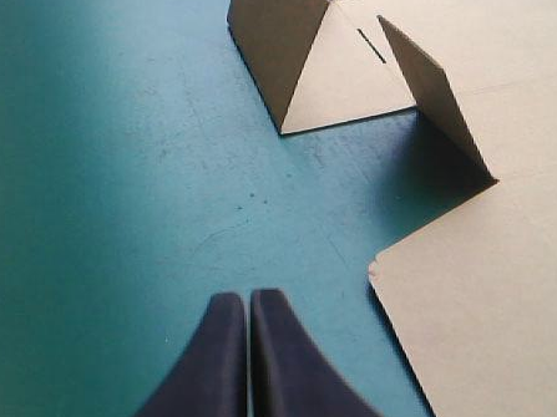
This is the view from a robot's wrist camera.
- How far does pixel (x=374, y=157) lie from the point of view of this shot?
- 42.4 cm
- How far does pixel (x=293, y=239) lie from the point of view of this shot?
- 37.2 cm
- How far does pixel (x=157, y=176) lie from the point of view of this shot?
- 41.8 cm
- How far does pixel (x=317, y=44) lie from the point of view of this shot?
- 53.3 cm
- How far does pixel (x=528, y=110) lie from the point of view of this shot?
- 45.5 cm
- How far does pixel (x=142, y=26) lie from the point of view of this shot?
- 57.4 cm
